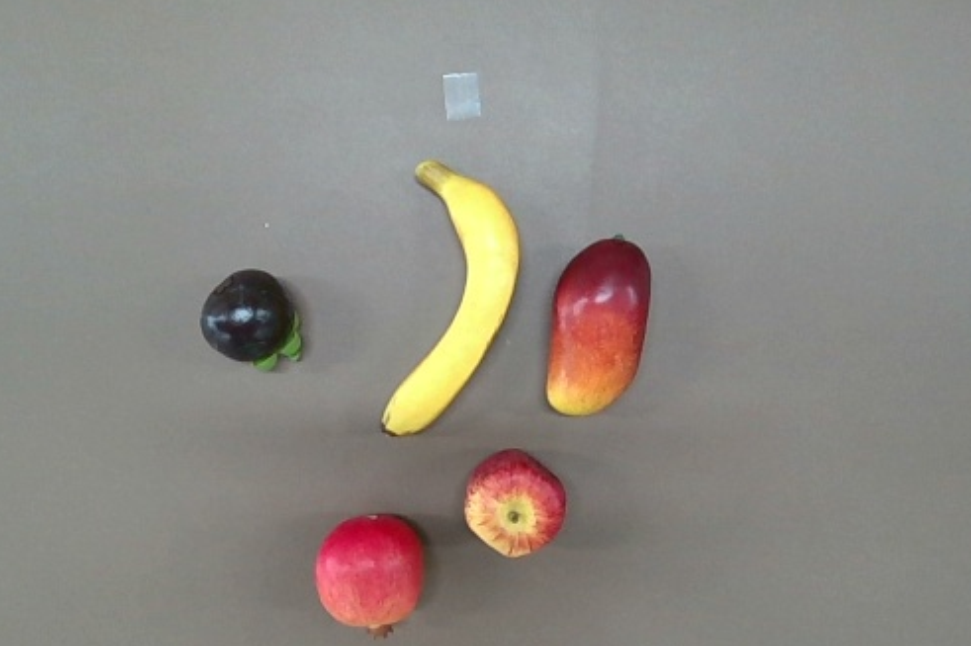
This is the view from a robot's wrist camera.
A gripper closing on the apple at 515,504 needs an opening of about 7 cm.
From where the picture was taken, the banana at 469,305 is about 51 cm away.
The distance between the lens and the apple at 515,504 is 51 cm.
distance from the banana at 469,305 to the apple at 515,504 is roughly 14 cm
